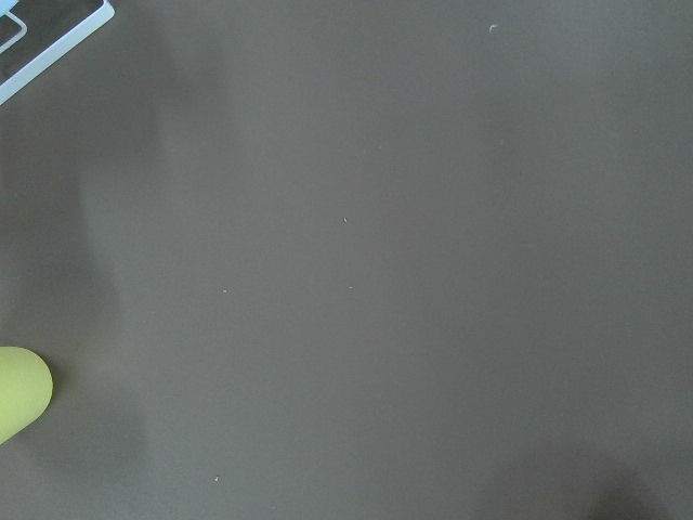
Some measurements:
depth of the spot at 335,453
Report lengths in cm. Spell it out.
=> Thirty-five centimetres
If I'm looking through this camera, how far away is the spot at 77,365, in cm? Spell it out.
=> Thirty-six centimetres
Work out how far the spot at 657,205 is from the camera's viewpoint. Report lengths in cm. Spell it out.
=> Thirty-six centimetres
How far into the scene is the spot at 368,212, counting from the camera, in cm? Spell it out.
=> Thirty-six centimetres
Measure the straight-line distance from the spot at 657,205 to the spot at 77,365. Report lengths in cm. Spell it out.
=> Forty-three centimetres
Find the depth of the spot at 161,428. Report lengths in cm. Spell it out.
=> Thirty-five centimetres
Depth reading at the spot at 441,211, in cm? Spell it out.
=> Thirty-six centimetres
